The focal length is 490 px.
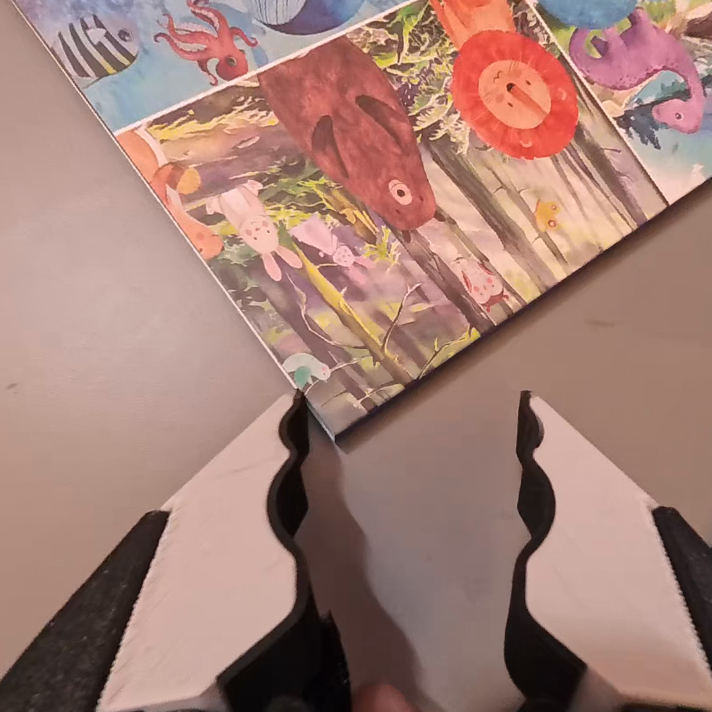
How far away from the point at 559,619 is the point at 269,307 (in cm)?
12.7

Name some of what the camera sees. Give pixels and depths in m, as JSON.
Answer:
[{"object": "smooth grey-beige tabletop", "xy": [26, 237], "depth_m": 0.165}]

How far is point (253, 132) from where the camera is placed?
7.19 inches

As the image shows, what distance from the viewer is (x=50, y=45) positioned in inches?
7.28

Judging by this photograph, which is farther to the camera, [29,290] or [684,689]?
[29,290]

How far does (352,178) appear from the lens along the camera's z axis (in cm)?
18.1

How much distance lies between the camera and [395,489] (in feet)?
0.492

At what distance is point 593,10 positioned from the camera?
8.34 inches

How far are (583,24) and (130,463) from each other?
23.2cm

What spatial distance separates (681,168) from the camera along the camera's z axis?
0.195 meters

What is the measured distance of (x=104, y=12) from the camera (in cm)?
19.0

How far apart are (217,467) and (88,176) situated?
0.114 metres

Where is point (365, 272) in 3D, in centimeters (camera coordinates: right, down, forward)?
(0.5, -2.6, 17.1)

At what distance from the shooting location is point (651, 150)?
19.7 centimetres

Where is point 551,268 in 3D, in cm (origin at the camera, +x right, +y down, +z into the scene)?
(7.2, -3.0, 17.8)

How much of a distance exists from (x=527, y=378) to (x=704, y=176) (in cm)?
11.7
